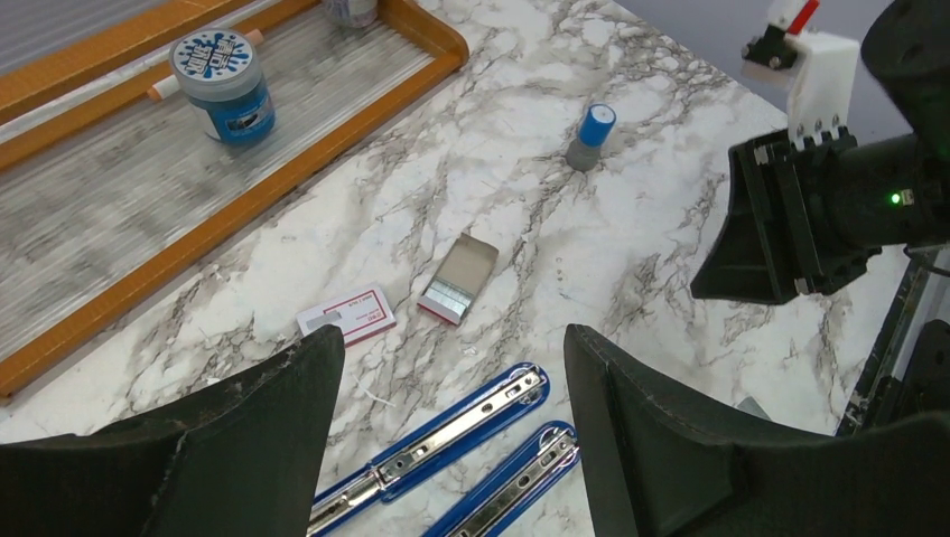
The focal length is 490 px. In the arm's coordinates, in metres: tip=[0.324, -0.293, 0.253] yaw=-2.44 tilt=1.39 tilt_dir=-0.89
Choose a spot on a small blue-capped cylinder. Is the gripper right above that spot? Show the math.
Small blue-capped cylinder: pixel (602, 116)
Spot straight below the gripper: (427, 451)
Error right in the image ≈ 0.143 m
Error up in the image ≈ 0.289 m
Image right, in the arm's axes = (cos(yaw), sin(yaw)) = (cos(-2.44), sin(-2.44)) = (-0.764, -0.645)
Image up, in the arm's axes = (-sin(yaw), cos(yaw)) = (0.645, -0.764)
Move = error right * image right + error up * image up = 0.143 * (-0.764, -0.645) + 0.289 * (0.645, -0.764) = (0.077, -0.313) m
Target = tip + move = (0.324, -0.293) + (0.077, -0.313) = (0.401, -0.606) m
Distance to move = sqrt(0.077^2 + (-0.313)^2) = 0.322 m
Lined up (within 0.02 m)? 0.322 >= 0.02, so no
